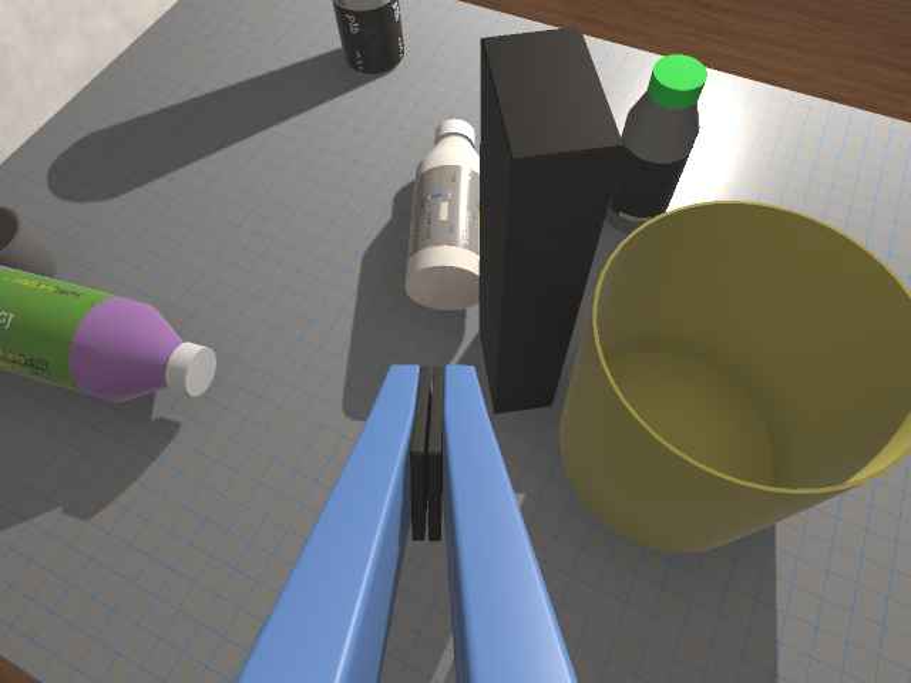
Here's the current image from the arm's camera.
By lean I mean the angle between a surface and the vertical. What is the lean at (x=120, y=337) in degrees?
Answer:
60
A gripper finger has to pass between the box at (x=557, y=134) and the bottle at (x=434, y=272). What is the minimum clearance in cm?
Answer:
1.4
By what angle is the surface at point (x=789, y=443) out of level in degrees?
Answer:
88
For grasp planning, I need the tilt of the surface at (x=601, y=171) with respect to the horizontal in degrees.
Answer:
90
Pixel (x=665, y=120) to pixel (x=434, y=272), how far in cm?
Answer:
16.2
